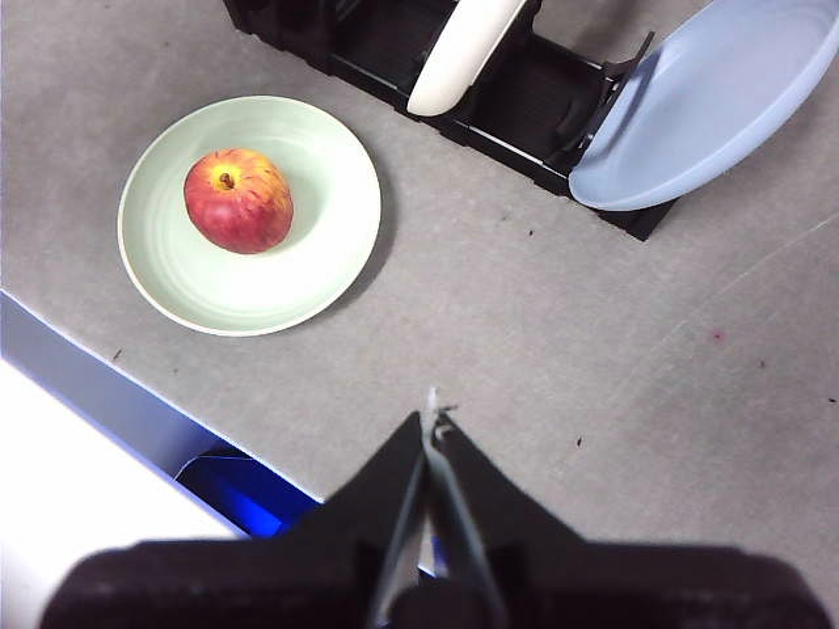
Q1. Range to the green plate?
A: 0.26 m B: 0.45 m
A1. B

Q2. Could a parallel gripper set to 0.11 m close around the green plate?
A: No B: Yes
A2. A

